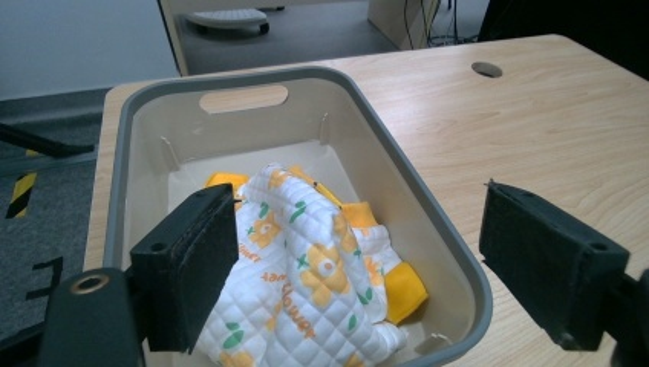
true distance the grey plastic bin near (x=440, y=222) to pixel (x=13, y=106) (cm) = 168
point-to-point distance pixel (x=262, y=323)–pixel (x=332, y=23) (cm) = 202
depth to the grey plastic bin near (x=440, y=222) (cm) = 21
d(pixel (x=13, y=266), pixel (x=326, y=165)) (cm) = 102
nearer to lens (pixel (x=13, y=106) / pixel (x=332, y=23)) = pixel (x=13, y=106)
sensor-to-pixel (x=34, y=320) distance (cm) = 80
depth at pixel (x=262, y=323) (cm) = 19
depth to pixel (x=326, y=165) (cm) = 35
